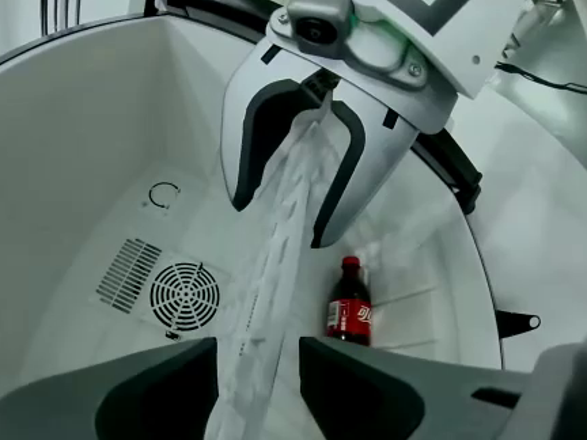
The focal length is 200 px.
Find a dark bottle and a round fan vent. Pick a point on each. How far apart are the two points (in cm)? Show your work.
Dark bottle: at (351, 296), depth ≈ 26.5 cm
Round fan vent: at (184, 291), depth ≈ 22.5 cm
Difference across the image ≈ 21.3 cm
Depth difference = 26.5 - 22.5 = 4.0 cm
Total distance = √(difference across the image² + depth difference²) = √(21.3² + 4.0²) = 21.7 cm
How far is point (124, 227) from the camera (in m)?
0.234
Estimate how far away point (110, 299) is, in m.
0.194
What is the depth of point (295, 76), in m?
0.091
